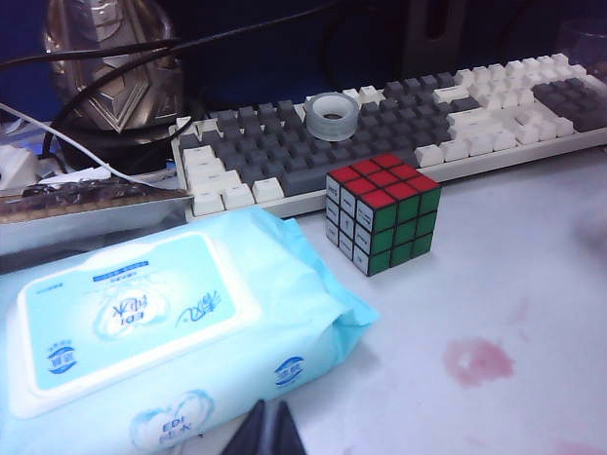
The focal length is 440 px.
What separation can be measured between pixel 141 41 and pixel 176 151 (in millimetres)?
103

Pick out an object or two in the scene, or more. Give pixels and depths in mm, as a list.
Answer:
- wipes packet [150, 334]: 203 mm

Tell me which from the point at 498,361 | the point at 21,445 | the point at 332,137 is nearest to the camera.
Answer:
the point at 21,445

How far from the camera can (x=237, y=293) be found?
0.729 ft

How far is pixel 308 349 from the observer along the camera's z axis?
0.689ft

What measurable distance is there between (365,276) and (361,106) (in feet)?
0.66

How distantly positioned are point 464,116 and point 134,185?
29.5 centimetres

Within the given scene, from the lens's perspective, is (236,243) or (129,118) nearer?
(236,243)

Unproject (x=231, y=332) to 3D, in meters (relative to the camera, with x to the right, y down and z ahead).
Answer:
(-0.033, 0.049, 0.205)

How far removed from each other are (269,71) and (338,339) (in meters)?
0.40

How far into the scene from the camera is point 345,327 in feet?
0.74

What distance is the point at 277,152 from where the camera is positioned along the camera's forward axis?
14.97 inches

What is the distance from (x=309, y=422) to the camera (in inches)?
8.88

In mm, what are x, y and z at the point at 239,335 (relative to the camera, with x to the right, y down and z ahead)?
(-29, 50, 204)

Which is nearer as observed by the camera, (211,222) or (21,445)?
(21,445)

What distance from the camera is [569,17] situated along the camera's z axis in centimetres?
53.9

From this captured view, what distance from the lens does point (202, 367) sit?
0.635 ft

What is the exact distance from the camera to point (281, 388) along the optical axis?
213mm
